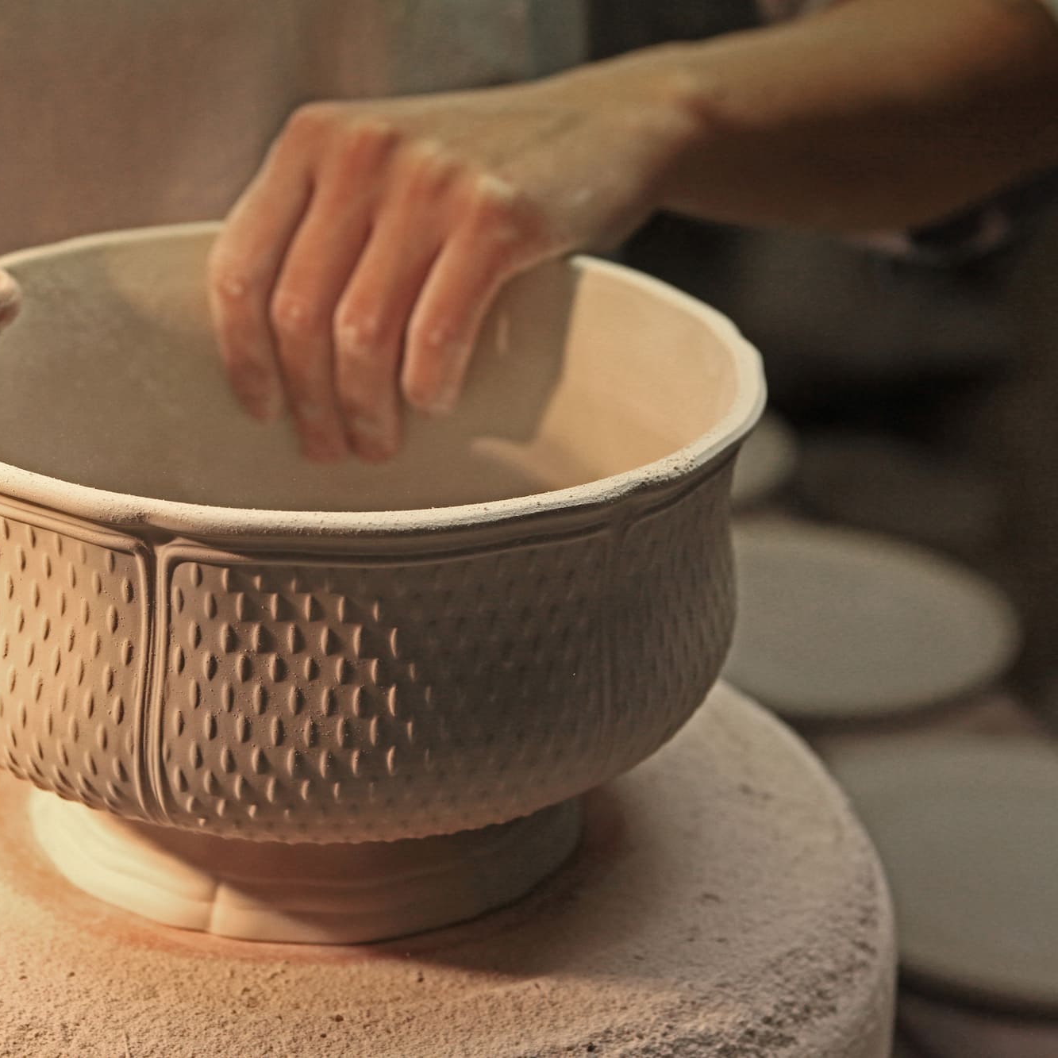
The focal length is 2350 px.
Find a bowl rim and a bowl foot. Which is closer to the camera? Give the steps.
Bowl rim: at (313, 520), depth ≈ 56.6 cm
Bowl foot: at (299, 875), depth ≈ 65.8 cm
Comparison: 56.6 < 65.8
Answer: bowl rim
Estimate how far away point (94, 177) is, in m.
0.916
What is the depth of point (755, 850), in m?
0.710
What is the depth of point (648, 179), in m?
0.791
